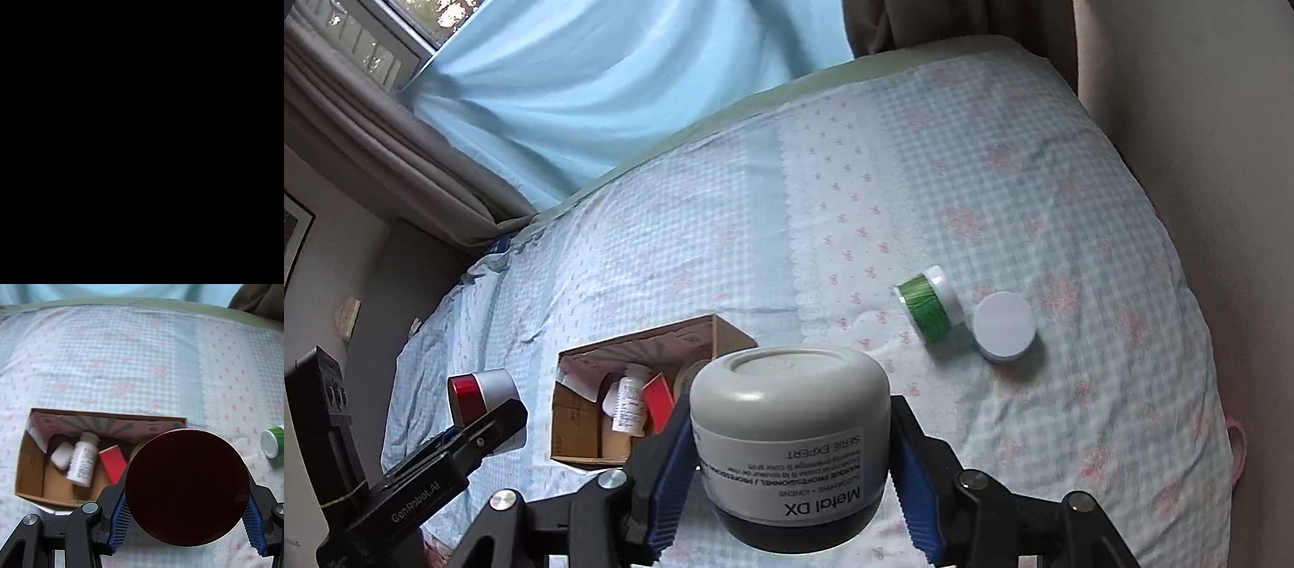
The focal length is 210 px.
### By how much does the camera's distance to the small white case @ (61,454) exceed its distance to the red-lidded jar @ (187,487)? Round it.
Roughly 34 cm.

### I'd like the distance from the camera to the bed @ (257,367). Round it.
Roughly 54 cm.

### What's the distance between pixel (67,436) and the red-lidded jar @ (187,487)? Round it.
Roughly 41 cm.

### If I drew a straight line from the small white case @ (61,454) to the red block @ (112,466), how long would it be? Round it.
Roughly 12 cm.

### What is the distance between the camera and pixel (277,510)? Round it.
Roughly 6 cm.

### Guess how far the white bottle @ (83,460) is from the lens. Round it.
Roughly 39 cm.

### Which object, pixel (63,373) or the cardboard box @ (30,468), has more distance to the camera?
Pixel (63,373).

